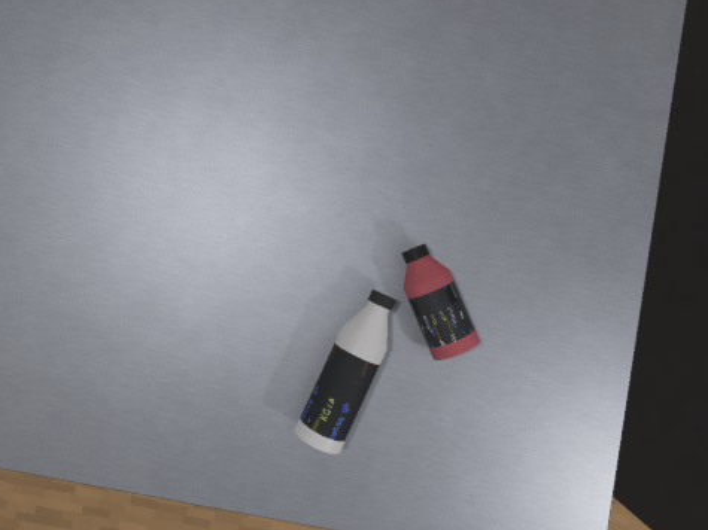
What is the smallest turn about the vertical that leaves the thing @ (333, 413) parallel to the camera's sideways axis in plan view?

65°

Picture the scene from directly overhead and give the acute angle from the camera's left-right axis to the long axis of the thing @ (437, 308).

67°

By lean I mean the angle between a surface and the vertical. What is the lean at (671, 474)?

0°

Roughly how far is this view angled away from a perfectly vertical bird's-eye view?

2°

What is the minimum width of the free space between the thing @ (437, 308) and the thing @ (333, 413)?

0.5 inches

